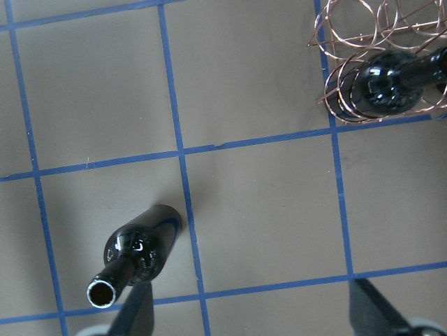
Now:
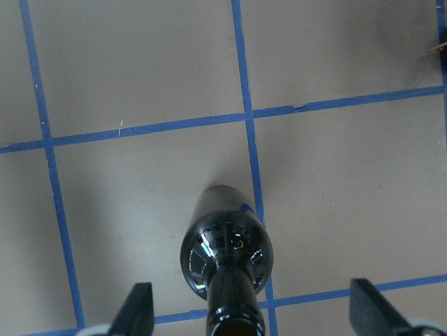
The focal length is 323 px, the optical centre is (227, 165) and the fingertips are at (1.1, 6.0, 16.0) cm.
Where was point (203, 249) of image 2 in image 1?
[116, 247]
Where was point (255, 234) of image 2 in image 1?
[153, 241]
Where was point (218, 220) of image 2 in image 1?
[132, 229]
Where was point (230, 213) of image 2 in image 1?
[139, 226]
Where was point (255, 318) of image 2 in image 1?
[114, 285]
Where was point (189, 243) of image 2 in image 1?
[109, 243]
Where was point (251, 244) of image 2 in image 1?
[148, 247]
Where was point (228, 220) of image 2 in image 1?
[138, 230]
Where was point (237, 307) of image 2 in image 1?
[106, 277]
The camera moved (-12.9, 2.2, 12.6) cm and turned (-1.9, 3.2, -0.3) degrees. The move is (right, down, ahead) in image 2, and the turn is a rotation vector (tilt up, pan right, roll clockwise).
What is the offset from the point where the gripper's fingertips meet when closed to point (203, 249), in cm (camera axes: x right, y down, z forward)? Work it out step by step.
Same point in image 1: (116, 247)
Lens distortion: small
With the camera's turn undone = (116, 247) rotated by (1.9, -3.2, 0.3) degrees = (96, 237)
Parallax in x = 96 - 203 = -107 px
Pixels from centre = 96 - 227 = -131 px
Depth = (focal length · move right - pixels from centre · move ahead) / parallax = (323 · (-12.9) - (-131) · 12.6) / (-107) = (-4166.7 - (-1650.6)) / (-107) = -2516.1 / (-107) = 23.5 cm
Right of the camera = (x - centre x) · depth / focal length = (203 - 227) · 23.5 / 323 = -1.7 cm
Down from the camera = (y - centre y) · depth / focal length = (249 - 165) · 23.5 / 323 = 6.1 cm
From the fingertips = (right, down, depth) - fingertips = (-1.7, 6.1, 23.5) - (1.1, 6.0, 16.0) = (-2.8, 0.1, 7.5) cm
Between the fingers? no
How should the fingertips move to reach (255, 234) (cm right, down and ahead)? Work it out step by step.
Same point in image 1: (153, 241)
Lens distortion: small
With the camera's turn undone = (153, 241) rotated by (1.9, -3.2, 0.3) degrees = (134, 230)
Parallax in x = 134 - 255 = -121 px
Pixels from centre = 134 - 227 = -93 px
Depth = (focal length · move right - pixels from centre · move ahead) / parallax = (323 · (-12.9) - (-93) · 12.6) / (-121) = (-4166.7 - (-1171.8)) / (-121) = -2994.9 / (-121) = 24.8 cm
Right of the camera = (x - centre x) · depth / focal length = (255 - 227) · 24.8 / 323 = 2.1 cm
Down from the camera = (y - centre y) · depth / focal length = (234 - 165) · 24.8 / 323 = 5.3 cm
From the fingertips = (right, down, depth) - fingertips = (2.1, 5.3, 24.8) - (1.1, 6.0, 16.0) = (1.0, -0.7, 8.8) cm
Between the fingers? no
